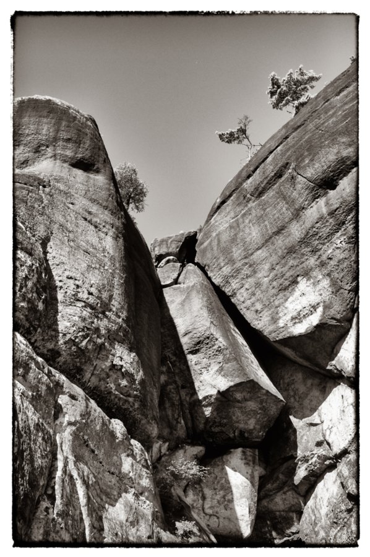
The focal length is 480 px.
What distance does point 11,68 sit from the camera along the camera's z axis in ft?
22.6

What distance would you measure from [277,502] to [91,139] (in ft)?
34.3

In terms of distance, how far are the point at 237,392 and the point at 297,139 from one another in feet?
25.2

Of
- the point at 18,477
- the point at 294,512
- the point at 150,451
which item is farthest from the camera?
the point at 294,512

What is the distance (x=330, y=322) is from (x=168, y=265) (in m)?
6.08

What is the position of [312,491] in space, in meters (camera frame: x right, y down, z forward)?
(3.21, 5.38, 12.17)

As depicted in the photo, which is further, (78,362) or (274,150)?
(274,150)

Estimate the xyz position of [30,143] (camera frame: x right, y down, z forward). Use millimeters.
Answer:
(-3712, -3223, 11547)

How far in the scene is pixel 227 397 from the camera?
11.9m

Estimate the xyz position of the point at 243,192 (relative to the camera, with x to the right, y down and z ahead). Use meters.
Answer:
(1.88, -2.75, 15.48)

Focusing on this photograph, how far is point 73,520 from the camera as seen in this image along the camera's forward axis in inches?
266

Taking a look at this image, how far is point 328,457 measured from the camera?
11859 mm

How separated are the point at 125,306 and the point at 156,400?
2.24 m

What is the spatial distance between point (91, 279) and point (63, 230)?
123cm

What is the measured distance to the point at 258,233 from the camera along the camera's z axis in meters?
14.4

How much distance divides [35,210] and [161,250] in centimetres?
782

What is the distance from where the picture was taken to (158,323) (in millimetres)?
12938

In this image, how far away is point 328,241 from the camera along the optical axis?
12750 mm

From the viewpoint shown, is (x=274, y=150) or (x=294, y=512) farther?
(x=274, y=150)

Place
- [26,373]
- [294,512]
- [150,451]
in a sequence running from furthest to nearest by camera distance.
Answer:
[294,512], [150,451], [26,373]

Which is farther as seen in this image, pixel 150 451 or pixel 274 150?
pixel 274 150

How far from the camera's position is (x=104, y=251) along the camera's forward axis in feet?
34.9

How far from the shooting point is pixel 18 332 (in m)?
8.26
